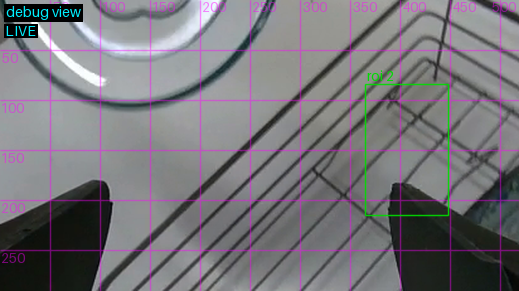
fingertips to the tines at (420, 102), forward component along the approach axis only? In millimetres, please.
approx. 274 millimetres
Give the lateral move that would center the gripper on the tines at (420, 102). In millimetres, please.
right 164 millimetres
